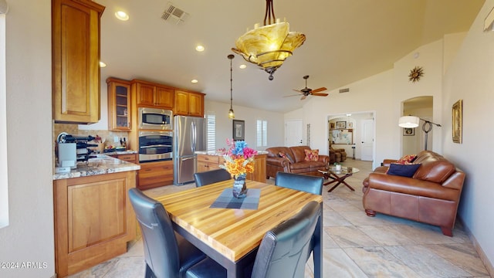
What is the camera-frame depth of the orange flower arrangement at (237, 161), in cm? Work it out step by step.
Edges: (217, 151), (257, 151)
Real size parallel to the image plane ≈ 28.9 cm
Apparent size = 257 − 217 = 40 px
Focal length ≈ 190 px
Depth = focal length × real size / apparent size = 190 × 28.9 / 40 = 137.3 cm
